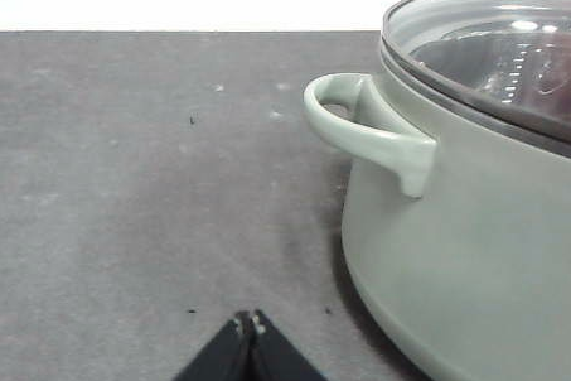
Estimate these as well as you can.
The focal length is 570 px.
Pulled directly away from the camera, would the steamer @ (504, 276) lead the way ahead of the lid @ (523, 51)?
(A) yes
(B) no
B
If this photo were flipped top to bottom, which half would the lid @ (523, 51) appear in, right or left?
(A) right
(B) left
A
If the screen darkens row by row starting at the top, which of the lid @ (523, 51) or the steamer @ (504, 276) goes dark first?
(A) the steamer
(B) the lid
B
